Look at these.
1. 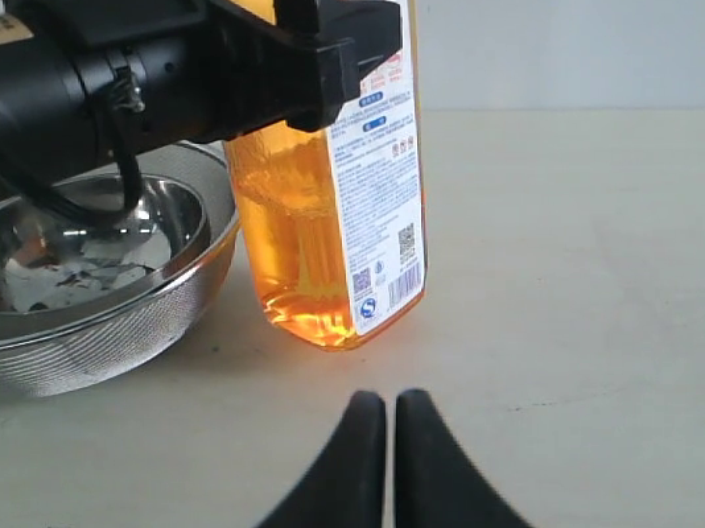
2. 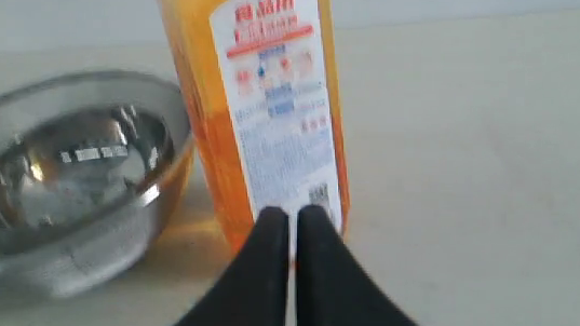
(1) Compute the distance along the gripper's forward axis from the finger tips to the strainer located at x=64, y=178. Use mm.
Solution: about 270 mm
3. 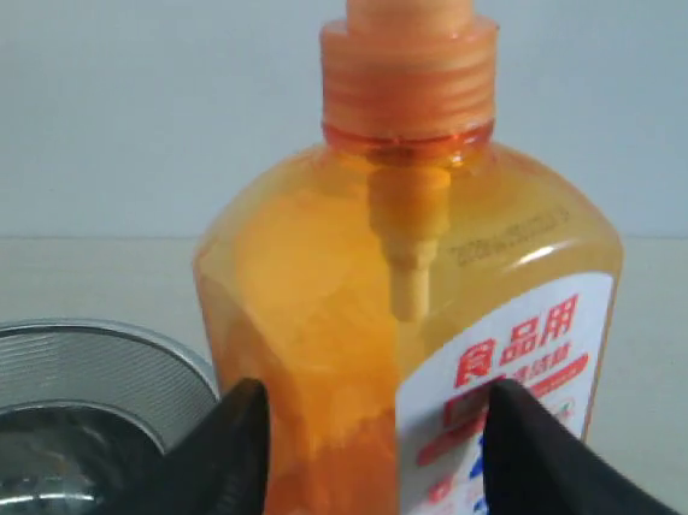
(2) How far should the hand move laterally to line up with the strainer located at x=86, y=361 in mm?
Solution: left 141 mm
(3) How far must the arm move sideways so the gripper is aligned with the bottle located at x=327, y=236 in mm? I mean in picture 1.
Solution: left 29 mm
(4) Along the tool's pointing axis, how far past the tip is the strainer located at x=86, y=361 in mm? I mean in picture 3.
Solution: about 155 mm
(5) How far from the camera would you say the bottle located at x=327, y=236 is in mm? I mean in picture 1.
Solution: about 295 mm
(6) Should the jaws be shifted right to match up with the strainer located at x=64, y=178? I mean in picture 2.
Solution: no
